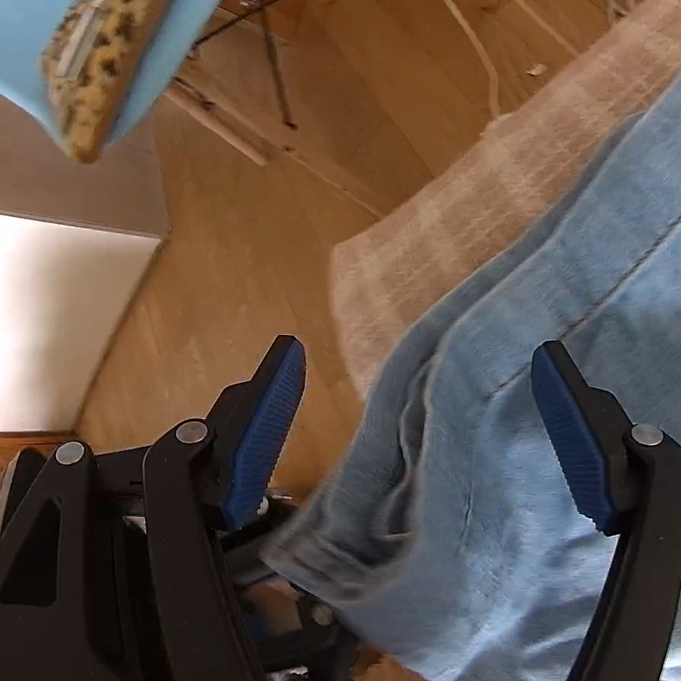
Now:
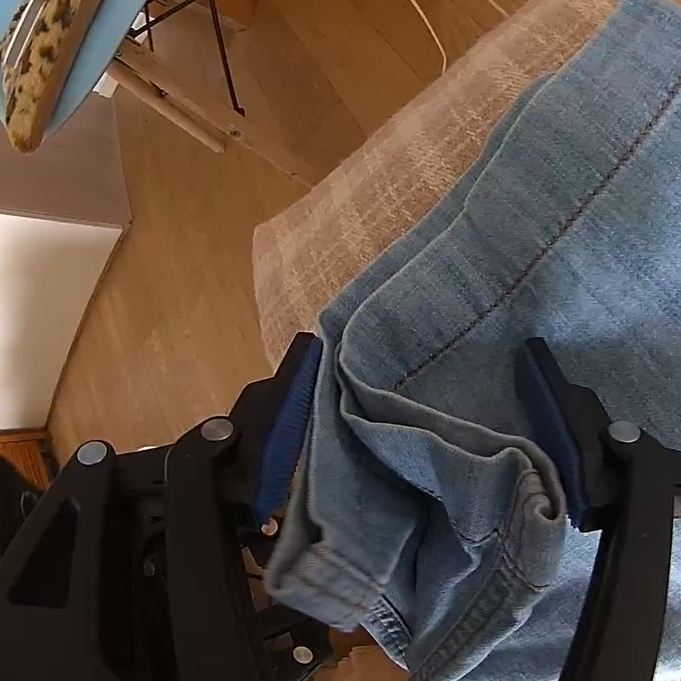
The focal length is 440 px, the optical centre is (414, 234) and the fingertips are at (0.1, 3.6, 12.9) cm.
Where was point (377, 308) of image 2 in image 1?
[474, 321]
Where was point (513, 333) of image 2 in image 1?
[599, 343]
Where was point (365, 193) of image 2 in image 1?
[456, 216]
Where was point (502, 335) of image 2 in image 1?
[589, 344]
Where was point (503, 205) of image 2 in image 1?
[596, 230]
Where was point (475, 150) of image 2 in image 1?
[566, 180]
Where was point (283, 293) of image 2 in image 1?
[369, 309]
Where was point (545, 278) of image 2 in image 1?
[631, 294]
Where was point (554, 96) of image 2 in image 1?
[643, 136]
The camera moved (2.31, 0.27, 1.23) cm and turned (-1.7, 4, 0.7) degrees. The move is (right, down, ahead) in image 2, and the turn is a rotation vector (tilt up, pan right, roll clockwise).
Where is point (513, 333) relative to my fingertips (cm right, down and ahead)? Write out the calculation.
In image 1: (599, 343)
Lens distortion: too large to triangulate
Depth by eye ≈ 11.5 cm
Right of the camera ≈ 2.7 cm
Down from the camera ≈ 2.7 cm
Offset = (right, down, depth) - fingertips = (2.7, 2.7, 11.5) - (0.1, 3.6, 12.9) = (2.6, -0.9, -1.4) cm
If I closed now, would that point be between the fingertips? maybe
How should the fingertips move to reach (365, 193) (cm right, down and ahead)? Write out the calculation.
In image 1: (456, 216)
Lens distortion: small
Without the rotation = (456, 216) rotated by (1.7, -4, -0.7) degrees = (425, 203)
Disparity in x = 425 - 365 = 60 px
Pixels from centre = 425 - 414 = 11 px
Depth = (focal length · move right - pixels from centre · move ahead) / disparity = (440 · 2.31 - 11 · 1.23) / 60 = (1016.4 - 13.53) / 60 = 1002.87 / 60 = 16.7 cm
Right of the camera = (x - centre x) · depth / focal length = (365 - 414) · 16.7 / 440 = -1.9 cm
Down from the camera = (y - centre y) · depth / focal length = (193 - 234) · 16.7 / 440 = -1.6 cm
Offset = (right, down, depth) - fingertips = (-1.9, -1.6, 16.7) - (0.1, 3.6, 12.9) = (-2.0, -5.2, 3.8) cm
If I closed now, would that point be between the fingertips? no
